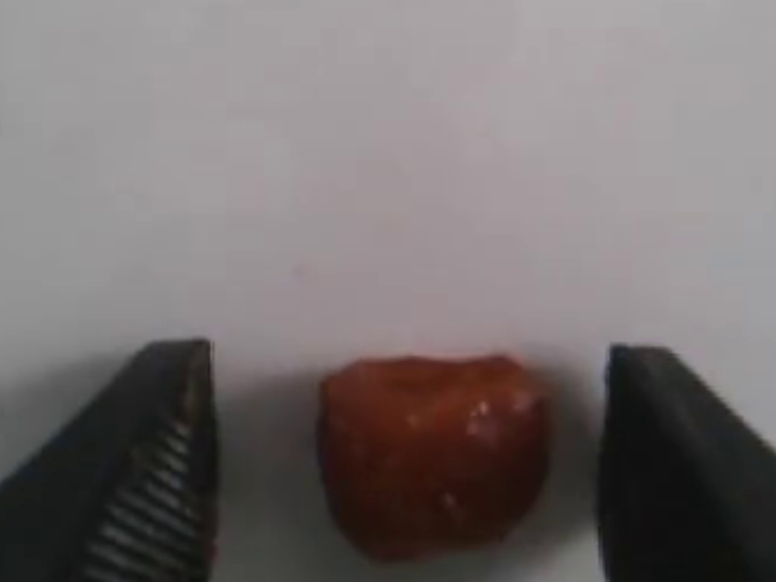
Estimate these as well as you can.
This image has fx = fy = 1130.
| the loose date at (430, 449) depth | 0.111m |
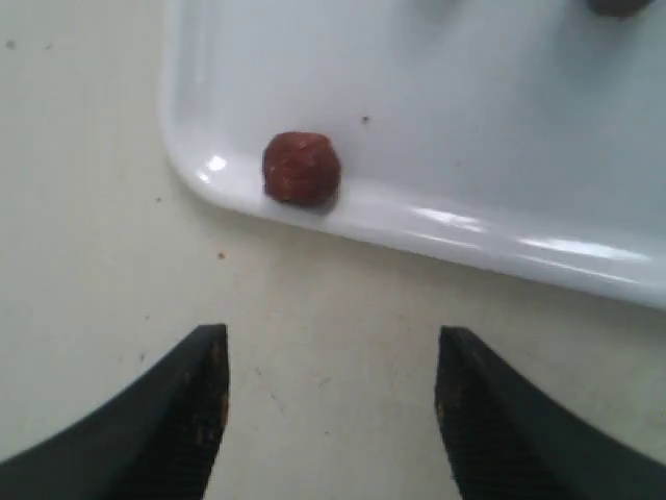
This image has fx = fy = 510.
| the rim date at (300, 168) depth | 0.170m |
